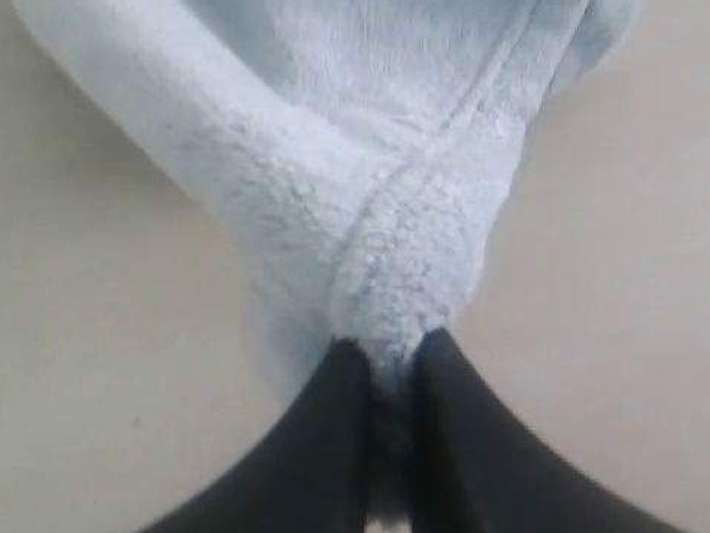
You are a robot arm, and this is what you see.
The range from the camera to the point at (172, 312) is 11 in.
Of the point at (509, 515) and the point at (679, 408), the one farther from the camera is the point at (679, 408).
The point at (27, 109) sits 12 in from the camera.
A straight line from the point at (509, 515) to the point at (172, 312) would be 9 in long.
